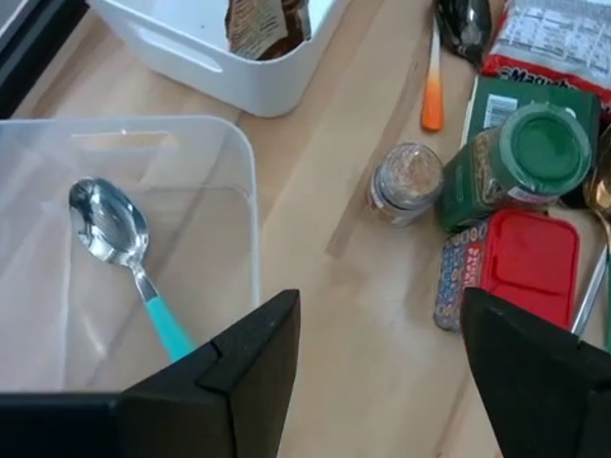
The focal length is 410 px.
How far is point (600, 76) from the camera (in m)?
0.27
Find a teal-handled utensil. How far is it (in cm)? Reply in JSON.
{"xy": [108, 222], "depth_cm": 24.2}
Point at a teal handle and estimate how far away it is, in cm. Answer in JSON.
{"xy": [177, 342], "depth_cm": 24.1}
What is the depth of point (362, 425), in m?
0.26
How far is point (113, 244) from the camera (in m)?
0.24
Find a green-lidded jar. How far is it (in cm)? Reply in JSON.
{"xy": [522, 164], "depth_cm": 18.4}
